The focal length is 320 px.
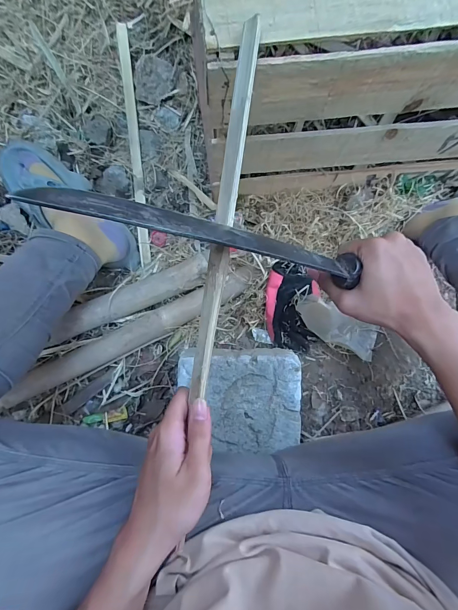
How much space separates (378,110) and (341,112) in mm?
47

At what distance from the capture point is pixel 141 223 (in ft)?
0.715

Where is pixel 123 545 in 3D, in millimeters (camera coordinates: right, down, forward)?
(-85, 194, 256)

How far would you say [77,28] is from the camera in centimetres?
65.0

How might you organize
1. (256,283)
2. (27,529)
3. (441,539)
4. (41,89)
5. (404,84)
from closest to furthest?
(27,529) → (441,539) → (404,84) → (256,283) → (41,89)

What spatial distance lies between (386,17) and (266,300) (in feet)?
1.288

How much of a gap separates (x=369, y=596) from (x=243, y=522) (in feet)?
0.390

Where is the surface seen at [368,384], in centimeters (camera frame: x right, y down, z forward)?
(26.5, 15.1, 60.4)

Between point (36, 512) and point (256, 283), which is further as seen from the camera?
point (256, 283)

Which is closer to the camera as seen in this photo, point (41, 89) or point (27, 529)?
point (27, 529)

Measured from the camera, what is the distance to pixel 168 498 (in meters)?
0.252

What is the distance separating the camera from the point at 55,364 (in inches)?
22.42

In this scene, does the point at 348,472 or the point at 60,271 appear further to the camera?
the point at 60,271

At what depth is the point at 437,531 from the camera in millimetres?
305

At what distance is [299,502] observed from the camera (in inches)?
13.14

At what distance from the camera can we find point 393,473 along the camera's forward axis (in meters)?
0.330

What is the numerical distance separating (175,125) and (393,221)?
1.531 ft

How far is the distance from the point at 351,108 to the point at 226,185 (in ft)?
0.704

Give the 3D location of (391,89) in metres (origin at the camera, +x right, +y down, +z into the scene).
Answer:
(0.179, -0.238, 0.351)

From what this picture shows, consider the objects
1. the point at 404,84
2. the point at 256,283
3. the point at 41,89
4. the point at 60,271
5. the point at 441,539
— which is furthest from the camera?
the point at 41,89

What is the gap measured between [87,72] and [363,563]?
892 millimetres

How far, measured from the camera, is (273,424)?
49.7 centimetres

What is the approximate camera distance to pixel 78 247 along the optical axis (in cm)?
50.1
